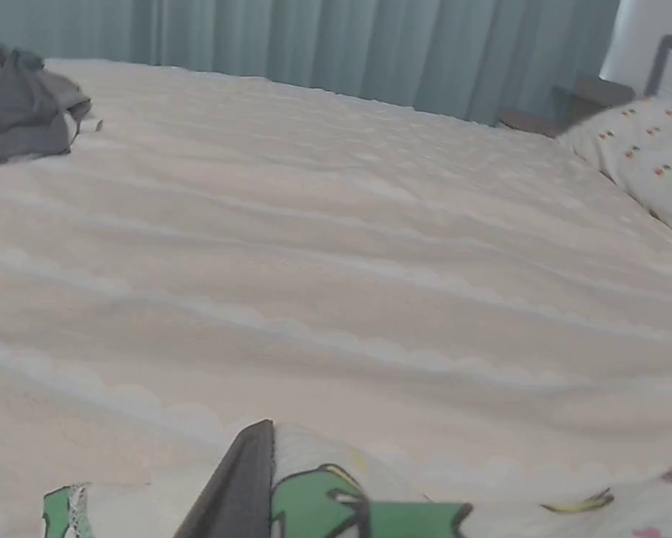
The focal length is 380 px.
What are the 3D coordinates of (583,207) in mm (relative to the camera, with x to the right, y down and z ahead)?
(399, -90, 549)

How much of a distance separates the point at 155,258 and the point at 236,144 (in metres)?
0.266

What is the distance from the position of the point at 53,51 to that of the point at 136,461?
1.712 m

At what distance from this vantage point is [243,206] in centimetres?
32.7

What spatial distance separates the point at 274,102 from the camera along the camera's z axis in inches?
28.78

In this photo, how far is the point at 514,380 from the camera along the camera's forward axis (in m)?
0.208

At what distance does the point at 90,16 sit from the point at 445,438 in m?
1.648

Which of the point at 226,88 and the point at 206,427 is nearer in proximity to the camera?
the point at 206,427

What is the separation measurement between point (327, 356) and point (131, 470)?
0.343 ft

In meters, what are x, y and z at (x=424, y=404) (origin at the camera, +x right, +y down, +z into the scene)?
(0.043, 0.064, 0.174)

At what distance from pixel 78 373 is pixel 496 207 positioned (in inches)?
17.70

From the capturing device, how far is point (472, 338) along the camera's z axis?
0.800 feet

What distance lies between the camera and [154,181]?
0.338 metres

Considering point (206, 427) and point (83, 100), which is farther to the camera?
point (83, 100)

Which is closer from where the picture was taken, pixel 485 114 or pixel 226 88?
pixel 226 88

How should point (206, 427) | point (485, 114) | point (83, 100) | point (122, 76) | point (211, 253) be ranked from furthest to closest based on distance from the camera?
point (485, 114) > point (122, 76) > point (83, 100) > point (211, 253) > point (206, 427)

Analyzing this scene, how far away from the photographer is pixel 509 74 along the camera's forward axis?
1277mm

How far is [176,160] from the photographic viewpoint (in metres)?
0.380

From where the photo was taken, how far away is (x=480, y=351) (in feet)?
0.765

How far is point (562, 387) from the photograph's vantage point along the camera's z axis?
0.211 m

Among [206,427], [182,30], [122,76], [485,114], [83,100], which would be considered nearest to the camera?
[206,427]

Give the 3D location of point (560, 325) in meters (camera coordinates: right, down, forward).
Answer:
(0.179, 0.046, 0.281)

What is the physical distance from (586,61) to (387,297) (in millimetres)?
1579
